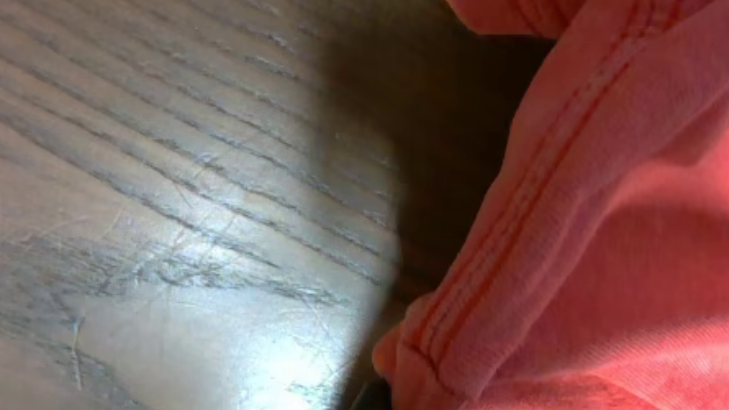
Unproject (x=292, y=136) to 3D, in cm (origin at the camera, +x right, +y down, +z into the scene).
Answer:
(-1.8, -1.7, 13.7)

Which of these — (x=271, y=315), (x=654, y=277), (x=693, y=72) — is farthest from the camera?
(x=271, y=315)

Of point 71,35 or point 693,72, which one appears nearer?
point 693,72

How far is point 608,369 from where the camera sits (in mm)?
131

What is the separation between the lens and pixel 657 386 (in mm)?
135

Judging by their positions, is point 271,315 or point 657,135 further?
point 271,315

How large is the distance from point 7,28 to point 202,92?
0.148ft

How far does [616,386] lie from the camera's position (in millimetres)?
134

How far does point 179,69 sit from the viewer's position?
0.133 m

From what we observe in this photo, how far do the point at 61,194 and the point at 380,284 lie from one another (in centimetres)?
8.5

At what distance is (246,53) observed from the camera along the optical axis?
0.132 meters

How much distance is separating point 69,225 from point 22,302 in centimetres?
2.6

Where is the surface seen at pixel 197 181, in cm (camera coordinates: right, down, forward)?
(-4.2, -0.6, 14.0)

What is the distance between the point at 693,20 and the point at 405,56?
0.209ft

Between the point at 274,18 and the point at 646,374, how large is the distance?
0.131m

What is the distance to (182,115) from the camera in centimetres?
13.6

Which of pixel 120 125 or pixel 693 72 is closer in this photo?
pixel 693 72

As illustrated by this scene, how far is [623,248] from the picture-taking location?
0.125 meters

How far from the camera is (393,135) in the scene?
0.138 metres

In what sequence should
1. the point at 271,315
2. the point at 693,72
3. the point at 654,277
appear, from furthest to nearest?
the point at 271,315, the point at 654,277, the point at 693,72

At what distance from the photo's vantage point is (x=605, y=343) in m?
0.127

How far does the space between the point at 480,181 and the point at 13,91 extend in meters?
0.117

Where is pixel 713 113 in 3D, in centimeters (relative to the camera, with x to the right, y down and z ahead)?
(7.7, -2.0, 11.2)
